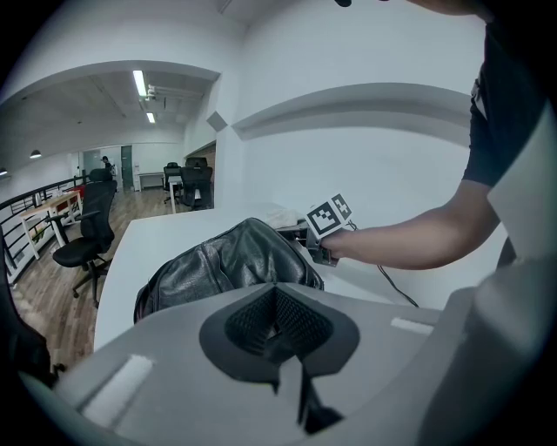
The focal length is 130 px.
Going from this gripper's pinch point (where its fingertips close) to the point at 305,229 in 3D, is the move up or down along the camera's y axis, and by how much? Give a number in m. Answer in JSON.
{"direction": "up", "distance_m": 0.033}

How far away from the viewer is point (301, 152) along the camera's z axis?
85.0 centimetres

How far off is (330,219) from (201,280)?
28.3 centimetres

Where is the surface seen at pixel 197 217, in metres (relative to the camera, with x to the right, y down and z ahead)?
(-0.411, -0.018, 0.636)

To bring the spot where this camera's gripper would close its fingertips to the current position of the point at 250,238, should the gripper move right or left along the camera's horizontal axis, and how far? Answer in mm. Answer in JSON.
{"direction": "left", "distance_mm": 60}

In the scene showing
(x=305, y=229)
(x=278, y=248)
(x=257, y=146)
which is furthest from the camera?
(x=257, y=146)

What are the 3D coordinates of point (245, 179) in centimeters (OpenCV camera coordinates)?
(-32.8, -45.9, 142.6)

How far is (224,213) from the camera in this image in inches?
28.62

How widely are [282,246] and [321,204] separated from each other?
0.370 feet

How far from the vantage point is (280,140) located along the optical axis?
0.965 m

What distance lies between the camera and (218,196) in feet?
5.353

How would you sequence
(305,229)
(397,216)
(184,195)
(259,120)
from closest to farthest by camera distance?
1. (305,229)
2. (397,216)
3. (259,120)
4. (184,195)

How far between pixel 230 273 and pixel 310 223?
186 millimetres

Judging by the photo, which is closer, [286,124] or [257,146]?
[286,124]

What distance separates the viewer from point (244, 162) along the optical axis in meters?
1.392

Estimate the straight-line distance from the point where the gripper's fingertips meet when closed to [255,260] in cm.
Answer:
12.2

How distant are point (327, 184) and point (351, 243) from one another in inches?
23.61

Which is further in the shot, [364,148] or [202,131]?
[202,131]

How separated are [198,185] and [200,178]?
130 millimetres

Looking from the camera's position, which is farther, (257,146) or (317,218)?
(257,146)

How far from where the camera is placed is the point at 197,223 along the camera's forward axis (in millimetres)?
566

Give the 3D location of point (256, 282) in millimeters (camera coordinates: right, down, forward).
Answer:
(-31, 101, 202)

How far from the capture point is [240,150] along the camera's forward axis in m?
1.392

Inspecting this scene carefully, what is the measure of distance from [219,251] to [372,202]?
2.347ft

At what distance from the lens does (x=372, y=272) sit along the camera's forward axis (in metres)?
0.367

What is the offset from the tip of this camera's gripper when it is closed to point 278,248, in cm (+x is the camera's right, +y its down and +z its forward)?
(-0.3, -0.6, 10.8)

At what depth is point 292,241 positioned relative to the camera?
362mm
